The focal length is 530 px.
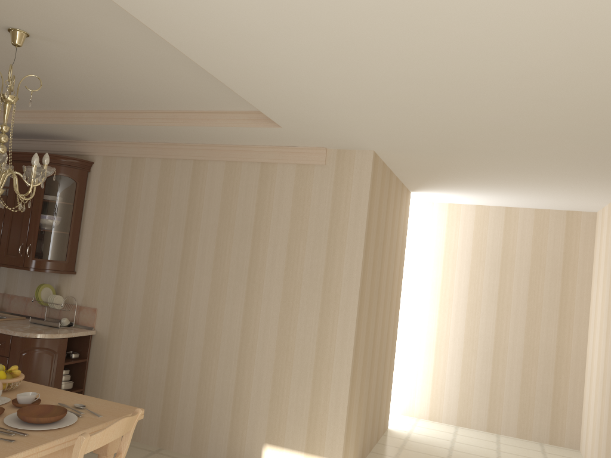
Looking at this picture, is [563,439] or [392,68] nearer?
[392,68]

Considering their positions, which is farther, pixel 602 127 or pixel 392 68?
pixel 602 127

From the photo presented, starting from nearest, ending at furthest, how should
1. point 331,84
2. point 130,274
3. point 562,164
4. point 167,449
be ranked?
point 331,84 → point 562,164 → point 167,449 → point 130,274

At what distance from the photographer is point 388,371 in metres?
5.26

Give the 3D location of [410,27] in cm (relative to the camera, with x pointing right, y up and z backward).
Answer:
(38, 74, -193)

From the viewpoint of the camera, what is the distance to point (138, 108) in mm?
3881

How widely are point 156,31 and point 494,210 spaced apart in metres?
4.73

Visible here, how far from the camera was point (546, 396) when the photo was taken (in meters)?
5.63

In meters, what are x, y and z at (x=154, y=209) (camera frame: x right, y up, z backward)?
(-1.29, 0.17, -4.53)

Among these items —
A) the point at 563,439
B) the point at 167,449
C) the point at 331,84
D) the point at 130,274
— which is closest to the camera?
the point at 331,84

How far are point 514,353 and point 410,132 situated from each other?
11.6 feet

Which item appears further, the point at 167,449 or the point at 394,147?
the point at 167,449

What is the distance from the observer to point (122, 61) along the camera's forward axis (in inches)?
115

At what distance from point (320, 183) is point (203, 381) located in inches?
71.9

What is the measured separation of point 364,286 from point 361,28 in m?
2.35

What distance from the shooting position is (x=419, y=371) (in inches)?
240

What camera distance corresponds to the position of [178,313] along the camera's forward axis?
435cm

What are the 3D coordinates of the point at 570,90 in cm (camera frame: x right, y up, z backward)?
(118, 62, -237)

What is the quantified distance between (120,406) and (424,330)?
414 cm

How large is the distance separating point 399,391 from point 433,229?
1924 millimetres

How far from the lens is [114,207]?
4.67 meters

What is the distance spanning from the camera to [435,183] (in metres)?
5.01

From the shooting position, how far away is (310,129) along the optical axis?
3540mm
